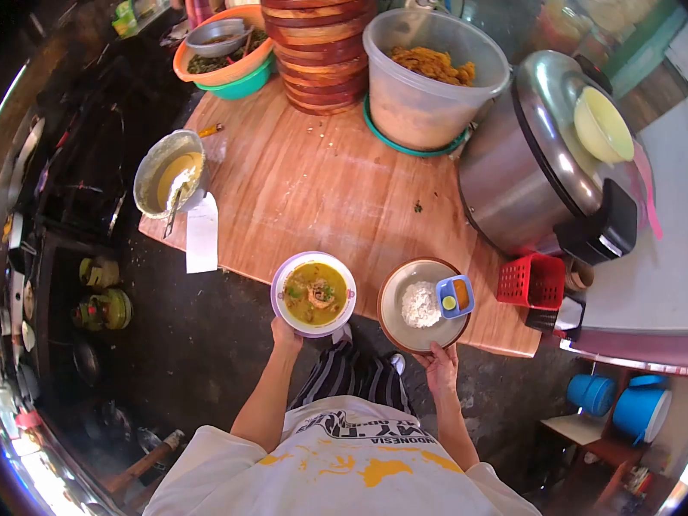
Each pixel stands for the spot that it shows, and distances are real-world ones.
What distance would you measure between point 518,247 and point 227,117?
0.854 meters

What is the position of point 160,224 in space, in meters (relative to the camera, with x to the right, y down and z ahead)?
(-0.523, -0.091, 0.618)

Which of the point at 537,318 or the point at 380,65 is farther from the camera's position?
the point at 537,318

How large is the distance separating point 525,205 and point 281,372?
22.15 inches

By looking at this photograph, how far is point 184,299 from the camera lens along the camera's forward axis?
136.5 centimetres

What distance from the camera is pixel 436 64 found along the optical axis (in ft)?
1.516

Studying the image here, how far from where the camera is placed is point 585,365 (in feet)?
4.013

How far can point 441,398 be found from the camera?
0.447 meters

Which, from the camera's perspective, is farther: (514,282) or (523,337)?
(523,337)

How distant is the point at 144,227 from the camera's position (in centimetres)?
62.2

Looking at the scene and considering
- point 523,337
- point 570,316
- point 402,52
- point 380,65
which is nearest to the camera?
point 380,65

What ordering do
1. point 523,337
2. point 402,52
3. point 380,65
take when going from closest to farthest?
1. point 380,65
2. point 402,52
3. point 523,337

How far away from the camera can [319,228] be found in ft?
1.990

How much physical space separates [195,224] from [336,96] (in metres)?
0.486

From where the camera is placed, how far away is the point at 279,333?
0.505 m

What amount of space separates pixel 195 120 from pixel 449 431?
1037 mm

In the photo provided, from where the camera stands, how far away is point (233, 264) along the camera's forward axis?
600mm

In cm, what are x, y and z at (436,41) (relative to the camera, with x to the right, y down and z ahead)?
(22.9, -55.7, 47.8)

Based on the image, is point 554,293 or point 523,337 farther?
point 523,337

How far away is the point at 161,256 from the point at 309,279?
4.784 feet

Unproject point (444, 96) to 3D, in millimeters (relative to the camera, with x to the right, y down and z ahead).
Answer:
(181, -297, 396)

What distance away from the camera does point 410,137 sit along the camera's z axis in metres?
0.552

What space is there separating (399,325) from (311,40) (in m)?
0.621
